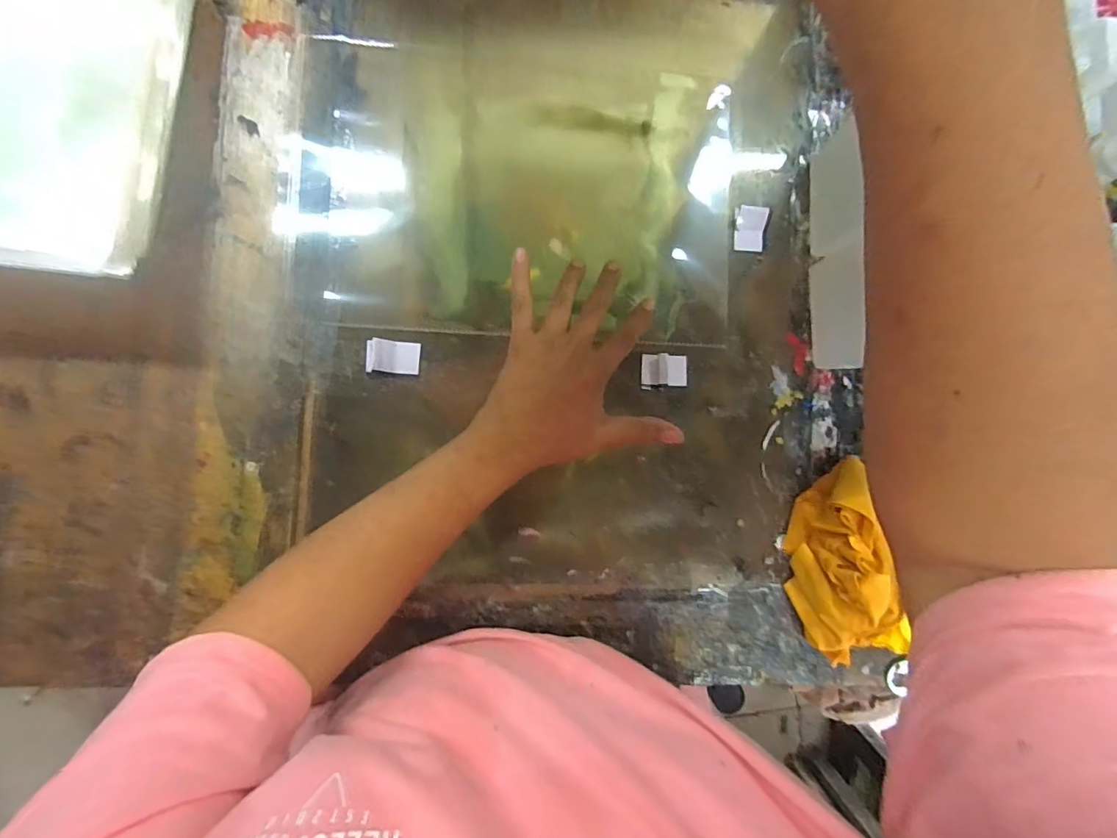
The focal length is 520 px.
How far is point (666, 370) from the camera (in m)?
0.442
